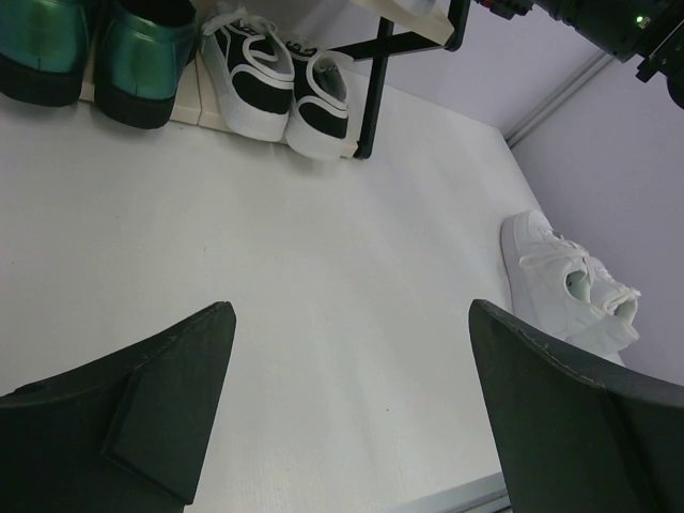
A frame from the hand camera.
Operator: If the arm swaps the places of the black-and-white sneaker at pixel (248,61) and the green shoe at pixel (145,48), which way does the green shoe travel in the image, left or right?
Robot: right
Operator: To drag the black-and-white sneaker away from the green shoe, should I pull it leftward in the picture?
Robot: no
